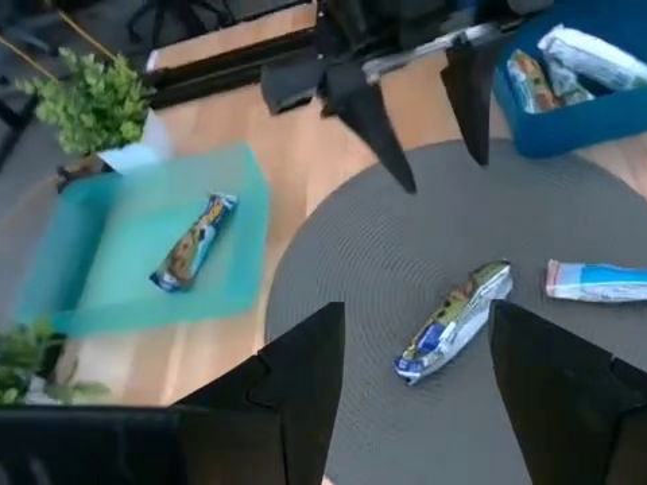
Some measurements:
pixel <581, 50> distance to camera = 16.8 inches.
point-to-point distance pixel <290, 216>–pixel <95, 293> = 10.1 inches.
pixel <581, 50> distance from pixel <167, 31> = 115.9 inches.
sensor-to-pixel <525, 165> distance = 16.9 inches.
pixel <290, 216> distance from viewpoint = 20.0 inches.
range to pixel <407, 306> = 15.6 inches.
